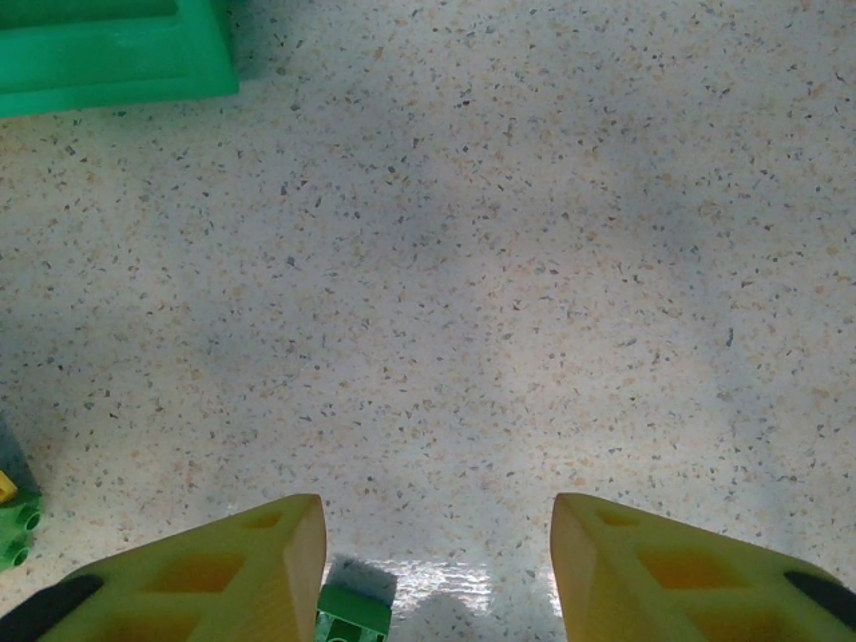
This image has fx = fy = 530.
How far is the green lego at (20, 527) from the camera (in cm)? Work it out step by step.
Actual size ≈ 3.1 cm
Opposite edges: (20, 490), (20, 563)
Size in pixels = 563 − 490 = 73 px
Distance = focal length × actual size / size in pixels = 530 × 3.1 / 73 = 22.5 cm
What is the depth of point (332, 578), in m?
0.23
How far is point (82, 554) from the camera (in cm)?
22.9
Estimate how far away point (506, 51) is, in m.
0.23
